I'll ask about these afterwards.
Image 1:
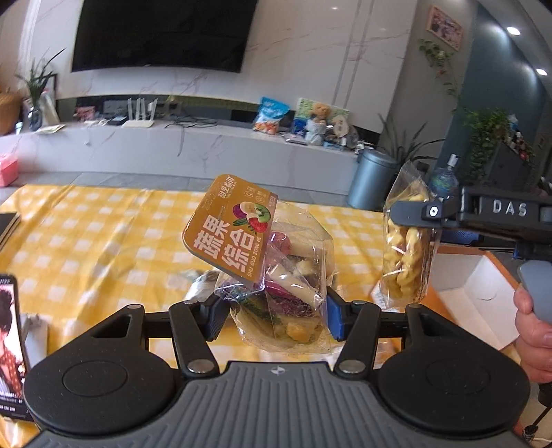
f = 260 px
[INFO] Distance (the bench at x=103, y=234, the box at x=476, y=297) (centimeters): 76
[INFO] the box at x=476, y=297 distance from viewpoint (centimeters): 43
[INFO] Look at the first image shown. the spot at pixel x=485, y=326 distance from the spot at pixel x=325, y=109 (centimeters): 159
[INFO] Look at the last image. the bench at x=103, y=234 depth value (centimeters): 38
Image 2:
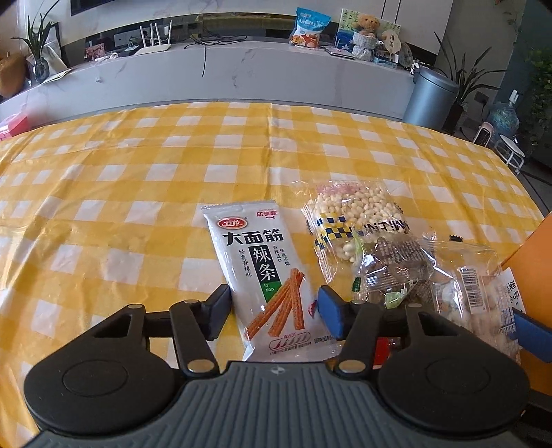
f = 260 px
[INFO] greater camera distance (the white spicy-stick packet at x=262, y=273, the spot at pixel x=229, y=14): spot at pixel x=229, y=14
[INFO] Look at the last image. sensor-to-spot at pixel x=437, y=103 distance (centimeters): 106
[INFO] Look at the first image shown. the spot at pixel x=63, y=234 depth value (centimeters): 35
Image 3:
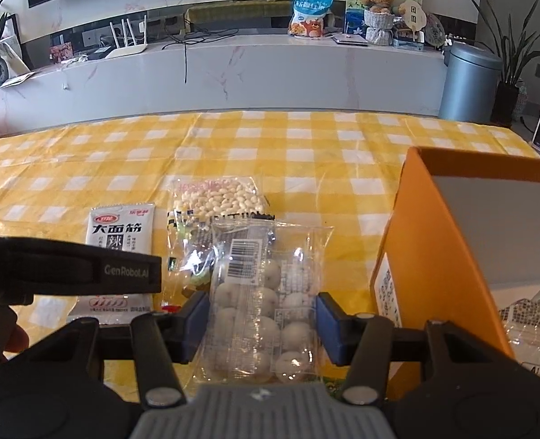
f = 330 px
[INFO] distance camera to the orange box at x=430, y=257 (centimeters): 13
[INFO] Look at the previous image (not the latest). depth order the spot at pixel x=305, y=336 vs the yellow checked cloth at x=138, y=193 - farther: yellow checked cloth at x=138, y=193
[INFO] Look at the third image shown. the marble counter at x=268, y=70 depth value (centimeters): 135
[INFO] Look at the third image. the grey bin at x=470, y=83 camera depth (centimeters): 113
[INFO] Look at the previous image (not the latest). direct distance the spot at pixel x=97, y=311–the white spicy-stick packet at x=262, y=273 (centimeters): 12
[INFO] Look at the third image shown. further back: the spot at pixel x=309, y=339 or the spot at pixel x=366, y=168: spot at pixel x=366, y=168
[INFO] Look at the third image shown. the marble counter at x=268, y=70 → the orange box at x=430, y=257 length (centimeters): 139
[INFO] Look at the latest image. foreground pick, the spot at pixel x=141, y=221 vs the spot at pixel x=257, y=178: spot at pixel x=141, y=221
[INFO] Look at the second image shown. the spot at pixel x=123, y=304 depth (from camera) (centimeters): 15
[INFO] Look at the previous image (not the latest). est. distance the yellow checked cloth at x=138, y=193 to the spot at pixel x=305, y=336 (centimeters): 19
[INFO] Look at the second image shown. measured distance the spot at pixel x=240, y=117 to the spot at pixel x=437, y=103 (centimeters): 129
